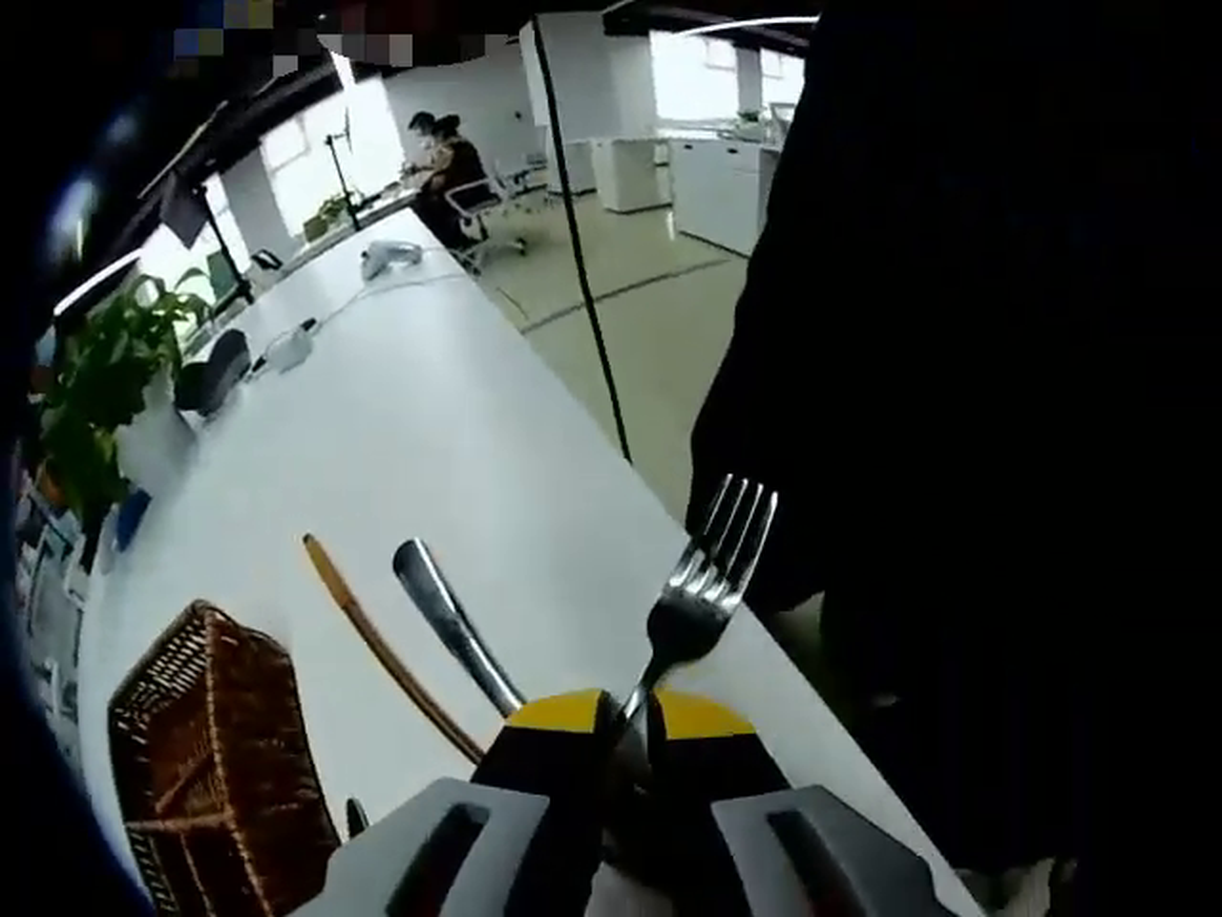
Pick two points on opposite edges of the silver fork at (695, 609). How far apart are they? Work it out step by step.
True span ≈ 2.5 cm
Endpoints: (663, 591), (724, 626)
Span in pixels = √((724 − 663)² + (626 − 591)²) = 70 px
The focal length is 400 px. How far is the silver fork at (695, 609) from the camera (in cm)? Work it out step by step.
Depth = focal length × true span / span in pixels = 400 × 2.5 / 70 = 14.3 cm
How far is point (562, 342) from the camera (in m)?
1.532
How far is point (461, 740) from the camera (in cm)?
11.4
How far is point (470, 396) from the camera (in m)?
0.222
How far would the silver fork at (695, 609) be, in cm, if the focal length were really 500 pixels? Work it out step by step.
Depth = focal length × true span / span in pixels = 500 × 2.5 / 70 = 17.9 cm
